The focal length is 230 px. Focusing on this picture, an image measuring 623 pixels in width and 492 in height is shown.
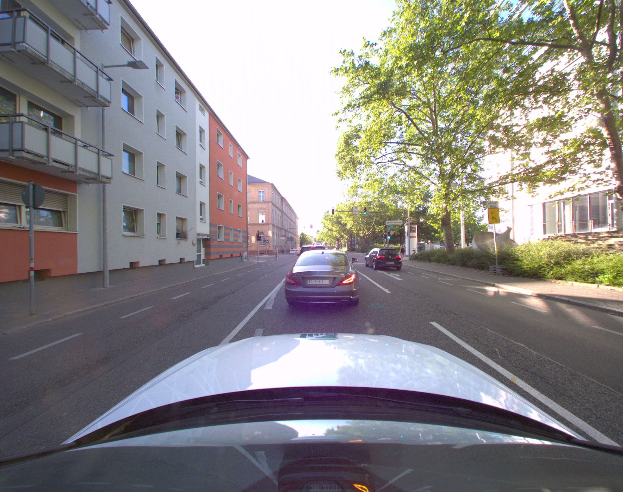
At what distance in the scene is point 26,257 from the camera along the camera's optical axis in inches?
268

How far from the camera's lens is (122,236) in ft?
33.2

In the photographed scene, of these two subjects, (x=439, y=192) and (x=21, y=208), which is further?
(x=439, y=192)

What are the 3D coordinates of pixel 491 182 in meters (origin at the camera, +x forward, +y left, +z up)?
(15.74, -11.88, 4.13)

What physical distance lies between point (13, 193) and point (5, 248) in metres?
1.64

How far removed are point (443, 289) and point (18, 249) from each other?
515 inches

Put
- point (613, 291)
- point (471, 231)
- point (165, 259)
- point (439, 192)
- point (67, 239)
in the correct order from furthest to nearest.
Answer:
1. point (471, 231)
2. point (439, 192)
3. point (165, 259)
4. point (67, 239)
5. point (613, 291)

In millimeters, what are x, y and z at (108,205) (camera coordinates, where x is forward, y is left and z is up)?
(9488, 8446, 1584)

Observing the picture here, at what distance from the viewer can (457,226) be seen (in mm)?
52087

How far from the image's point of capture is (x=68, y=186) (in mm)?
7954

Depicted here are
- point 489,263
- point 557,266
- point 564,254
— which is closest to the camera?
point 557,266

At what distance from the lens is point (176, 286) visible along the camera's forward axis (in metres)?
10.1

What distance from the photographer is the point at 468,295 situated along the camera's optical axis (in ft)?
23.6

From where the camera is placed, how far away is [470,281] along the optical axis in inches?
395

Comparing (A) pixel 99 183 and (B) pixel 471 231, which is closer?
(A) pixel 99 183

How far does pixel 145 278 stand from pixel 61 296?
3987 millimetres

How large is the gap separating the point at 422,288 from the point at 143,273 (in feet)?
41.8

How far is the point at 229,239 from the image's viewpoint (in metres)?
22.1

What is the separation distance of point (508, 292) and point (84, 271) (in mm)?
14737

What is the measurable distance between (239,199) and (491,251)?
22.5 m

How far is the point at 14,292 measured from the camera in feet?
21.7

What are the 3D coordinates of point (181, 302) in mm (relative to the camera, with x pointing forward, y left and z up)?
(6941, 4000, -1712)
